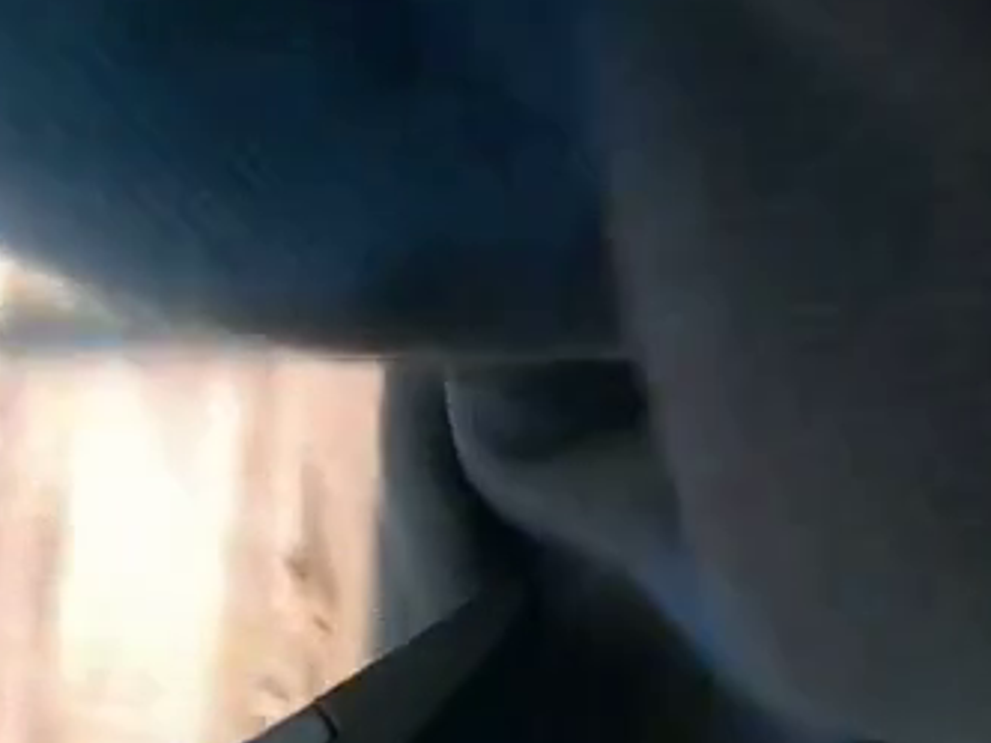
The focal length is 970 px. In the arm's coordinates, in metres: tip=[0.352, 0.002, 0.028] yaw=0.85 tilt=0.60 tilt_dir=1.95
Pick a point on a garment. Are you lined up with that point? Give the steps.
Garment: pixel (977, 299)
Going straight down, the gripper lands at: (737, 653)
Gap right in the picture: about -0.013 m (measured in the arm's xy plane; from this camera angle, the point appears right of the landing spot)
Gap up in the picture: about 0.018 m
Picture right, in the arm's axes = (cos(yaw), sin(yaw)) = (cos(0.85), sin(0.85)) = (0.660, 0.751)
Picture up, in the arm's axes = (-sin(yaw), cos(yaw)) = (-0.751, 0.660)
Move = gap right * picture right + gap up * picture up = -0.013 * (0.660, 0.751) + 0.018 * (-0.751, 0.660) = (-0.022, 0.002) m
Target = tip + move = (0.352, 0.002) + (-0.022, 0.002) = (0.330, 0.004) m
Distance to move = sqrt((-0.022)^2 + 0.002^2) = 0.022 m
Lined up (within 0.02 m)? 0.022 >= 0.02, so no
